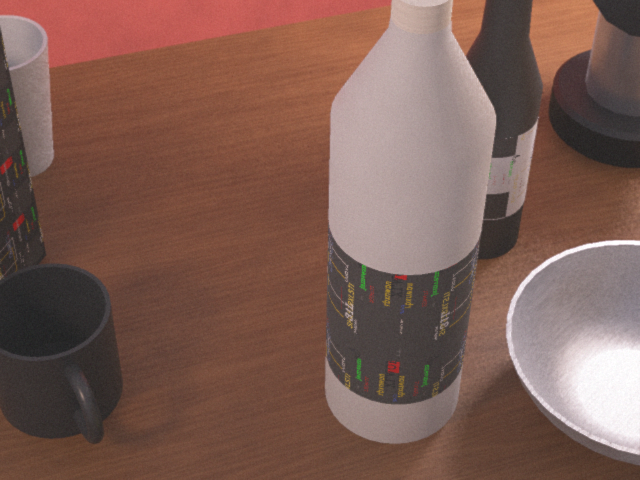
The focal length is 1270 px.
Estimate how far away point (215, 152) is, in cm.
100.8
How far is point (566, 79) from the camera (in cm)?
102.3
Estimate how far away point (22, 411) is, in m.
0.793
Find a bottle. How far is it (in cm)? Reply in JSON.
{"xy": [404, 227], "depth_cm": 67.4}
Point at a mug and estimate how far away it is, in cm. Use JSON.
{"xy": [54, 326], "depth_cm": 84.9}
